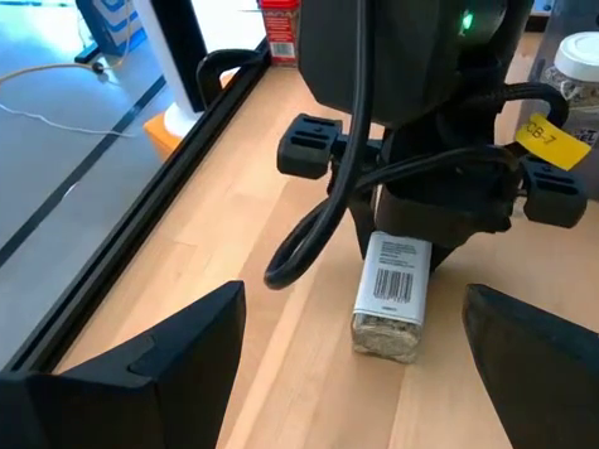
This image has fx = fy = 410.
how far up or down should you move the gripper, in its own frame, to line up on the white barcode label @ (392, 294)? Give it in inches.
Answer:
2.7 inches down
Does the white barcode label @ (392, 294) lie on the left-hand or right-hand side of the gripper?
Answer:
right
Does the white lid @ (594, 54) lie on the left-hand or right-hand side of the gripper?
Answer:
right
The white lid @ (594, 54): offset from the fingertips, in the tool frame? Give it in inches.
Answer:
7.2 inches right; 2.9 inches up; 7.9 inches forward
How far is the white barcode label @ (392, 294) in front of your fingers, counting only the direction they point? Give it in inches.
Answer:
approximately 5.1 inches
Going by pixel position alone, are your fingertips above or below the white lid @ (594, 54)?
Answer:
below
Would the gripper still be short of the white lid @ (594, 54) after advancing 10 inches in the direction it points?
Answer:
no
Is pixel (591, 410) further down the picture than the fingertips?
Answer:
yes
